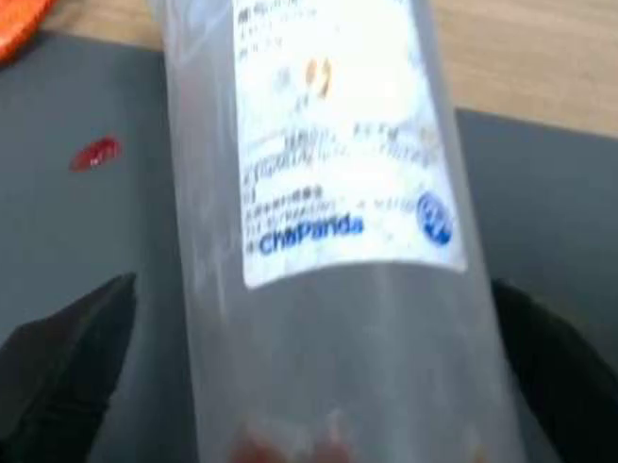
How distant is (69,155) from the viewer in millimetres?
156

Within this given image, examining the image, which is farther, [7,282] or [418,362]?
[7,282]

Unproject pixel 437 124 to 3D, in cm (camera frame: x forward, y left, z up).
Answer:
(8.8, -2.3, 1.4)

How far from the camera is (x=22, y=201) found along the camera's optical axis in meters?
0.142

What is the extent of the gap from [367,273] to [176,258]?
0.087 metres

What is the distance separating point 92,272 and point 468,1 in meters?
0.224

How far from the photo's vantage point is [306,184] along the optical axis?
73 millimetres

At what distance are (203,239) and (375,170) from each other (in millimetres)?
33

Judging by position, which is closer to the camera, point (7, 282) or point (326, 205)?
point (326, 205)

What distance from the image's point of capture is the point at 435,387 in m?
0.066

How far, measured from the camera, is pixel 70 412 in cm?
8.3

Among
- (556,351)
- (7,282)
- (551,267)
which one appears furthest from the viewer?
(551,267)

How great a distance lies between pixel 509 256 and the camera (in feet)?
0.533

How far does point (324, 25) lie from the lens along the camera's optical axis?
85 millimetres

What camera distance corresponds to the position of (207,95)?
9.2 cm

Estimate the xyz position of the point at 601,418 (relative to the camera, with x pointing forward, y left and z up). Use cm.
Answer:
(9.0, -5.5, -2.7)

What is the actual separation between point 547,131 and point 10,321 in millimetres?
208
